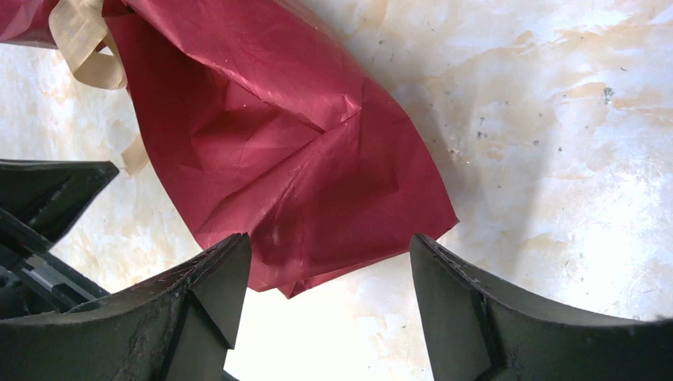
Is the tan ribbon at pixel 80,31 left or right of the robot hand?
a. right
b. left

b.

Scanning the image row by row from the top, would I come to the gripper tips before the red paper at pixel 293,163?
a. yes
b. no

b.

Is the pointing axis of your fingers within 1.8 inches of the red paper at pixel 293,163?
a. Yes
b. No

a.

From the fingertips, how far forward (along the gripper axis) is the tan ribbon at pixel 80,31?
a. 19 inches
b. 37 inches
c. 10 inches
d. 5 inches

d.

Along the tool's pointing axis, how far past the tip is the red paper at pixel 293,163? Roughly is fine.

1 inch

